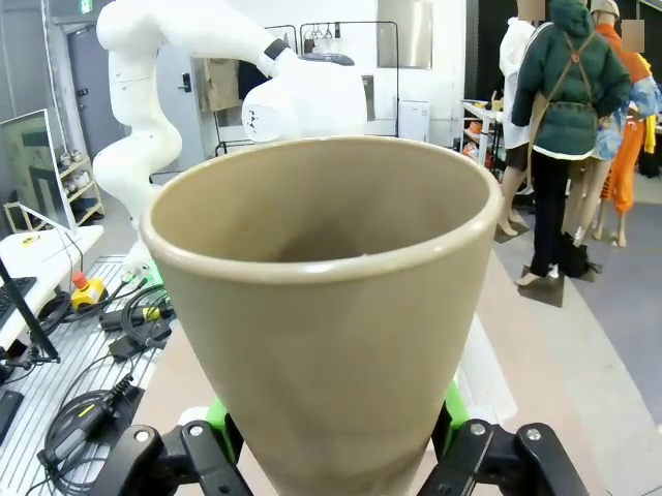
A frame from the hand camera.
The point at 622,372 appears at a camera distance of 135.2 centimeters.
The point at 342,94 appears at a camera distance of 40.4 centimeters.
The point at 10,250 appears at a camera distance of 98.7 centimeters.
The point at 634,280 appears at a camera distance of 189.8 centimeters.
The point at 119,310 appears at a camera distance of 77.3 centimeters.
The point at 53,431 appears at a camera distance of 51.1 centimeters.
